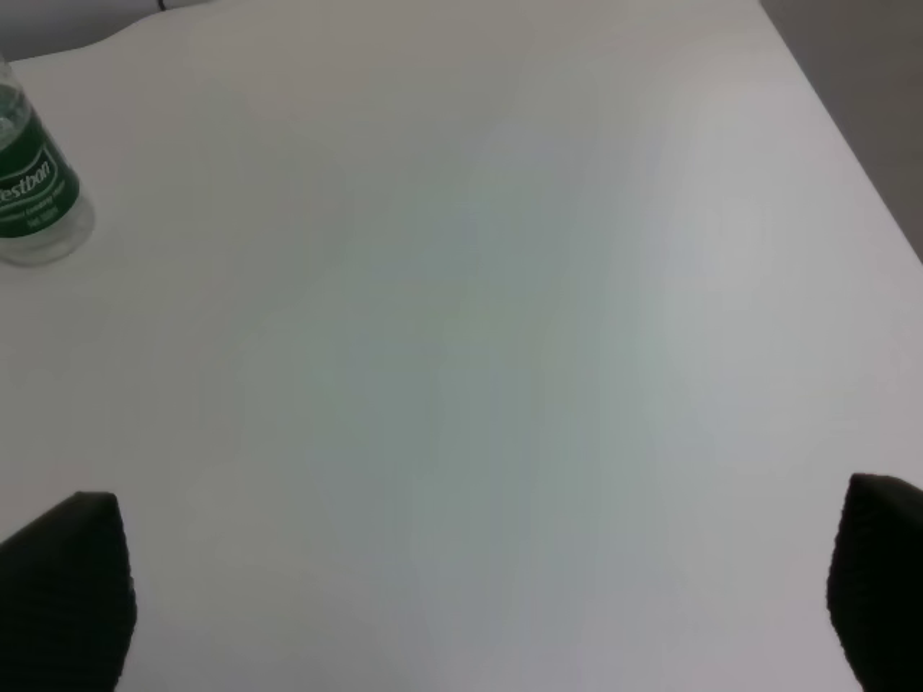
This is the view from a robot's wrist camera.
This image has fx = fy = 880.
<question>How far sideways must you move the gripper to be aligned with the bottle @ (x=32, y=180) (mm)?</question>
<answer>left: 177 millimetres</answer>
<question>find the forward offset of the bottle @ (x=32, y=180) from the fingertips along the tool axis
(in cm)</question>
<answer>around 28.1 centimetres</answer>
